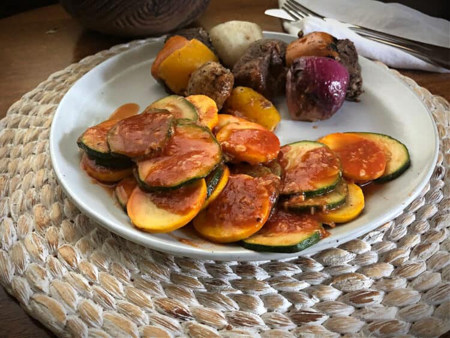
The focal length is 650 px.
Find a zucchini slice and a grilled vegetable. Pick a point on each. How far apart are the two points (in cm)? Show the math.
Zucchini slice: pixel (180, 159), depth ≈ 40.7 cm
Grilled vegetable: pixel (286, 233), depth ≈ 38.7 cm
Offset across the image ≈ 7.8 cm
Depth offset = 40.7 - 38.7 = 2.0 cm
Straight-line distance = sqrt(offset across the image^2 + depth offset^2) = sqrt(7.8^2 + 2.0^2) = 8.1 cm
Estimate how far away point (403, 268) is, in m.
0.399
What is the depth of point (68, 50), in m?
0.620
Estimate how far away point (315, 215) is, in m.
0.402
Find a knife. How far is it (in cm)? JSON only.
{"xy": [279, 14], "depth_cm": 62.4}
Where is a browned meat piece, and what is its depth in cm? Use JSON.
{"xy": [351, 67], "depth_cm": 50.5}
